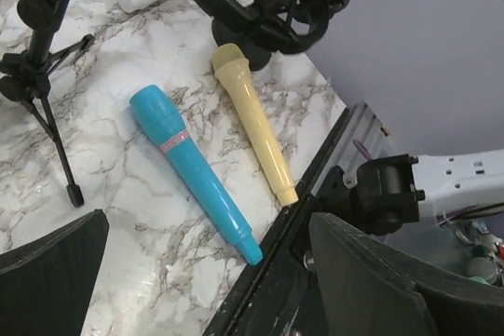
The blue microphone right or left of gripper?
Left.
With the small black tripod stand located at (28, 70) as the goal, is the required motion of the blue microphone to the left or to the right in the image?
Left.
